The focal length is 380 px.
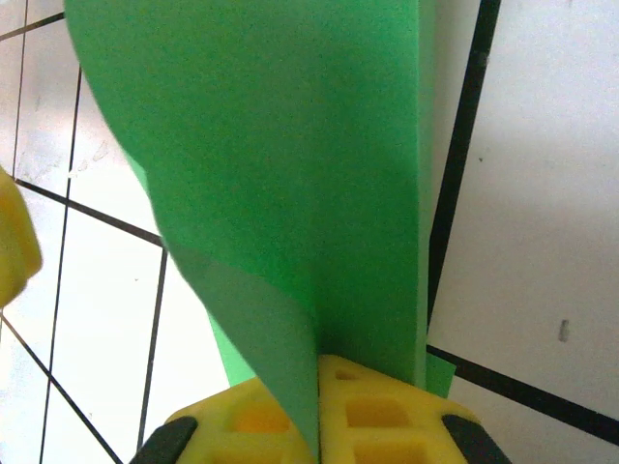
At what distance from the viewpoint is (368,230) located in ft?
0.282

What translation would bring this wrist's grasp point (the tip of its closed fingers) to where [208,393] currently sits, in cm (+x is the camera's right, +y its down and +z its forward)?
(-3.6, 1.8, 3.3)

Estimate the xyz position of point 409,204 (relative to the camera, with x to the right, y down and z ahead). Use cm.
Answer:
(2.1, -0.7, 8.0)

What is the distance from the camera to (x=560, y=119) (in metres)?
0.066

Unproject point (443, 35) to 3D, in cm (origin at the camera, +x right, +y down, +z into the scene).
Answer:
(2.8, -4.2, 7.9)

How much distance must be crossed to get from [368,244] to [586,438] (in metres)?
0.051

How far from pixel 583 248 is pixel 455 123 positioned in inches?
1.30

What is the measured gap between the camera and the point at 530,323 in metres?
0.069

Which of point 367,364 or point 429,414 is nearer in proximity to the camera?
point 429,414

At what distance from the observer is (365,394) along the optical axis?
71 millimetres

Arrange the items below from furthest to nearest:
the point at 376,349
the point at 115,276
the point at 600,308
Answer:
the point at 115,276 > the point at 376,349 > the point at 600,308

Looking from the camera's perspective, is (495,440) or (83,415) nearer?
(495,440)

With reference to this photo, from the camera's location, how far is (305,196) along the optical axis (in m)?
0.097

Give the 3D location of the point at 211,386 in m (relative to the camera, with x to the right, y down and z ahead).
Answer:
(-0.032, 0.050, 0.125)

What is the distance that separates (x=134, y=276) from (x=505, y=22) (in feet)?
0.492

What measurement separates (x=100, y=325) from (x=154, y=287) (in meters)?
0.052

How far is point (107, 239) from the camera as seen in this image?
6.82 inches

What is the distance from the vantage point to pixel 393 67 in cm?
8.1

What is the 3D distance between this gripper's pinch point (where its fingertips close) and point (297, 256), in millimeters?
30

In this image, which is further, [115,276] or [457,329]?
[115,276]

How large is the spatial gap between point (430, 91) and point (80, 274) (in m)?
0.187

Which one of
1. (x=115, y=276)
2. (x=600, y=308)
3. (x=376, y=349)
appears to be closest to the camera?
(x=600, y=308)

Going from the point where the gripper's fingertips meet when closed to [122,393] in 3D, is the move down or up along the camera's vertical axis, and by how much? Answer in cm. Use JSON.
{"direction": "down", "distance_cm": 3.3}

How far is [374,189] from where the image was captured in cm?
8.5

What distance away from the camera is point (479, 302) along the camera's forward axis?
0.074 meters

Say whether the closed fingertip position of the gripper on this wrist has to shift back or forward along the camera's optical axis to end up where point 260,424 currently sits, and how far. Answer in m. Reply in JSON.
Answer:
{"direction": "back", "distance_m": 0.021}

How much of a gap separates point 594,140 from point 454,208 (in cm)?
2.5
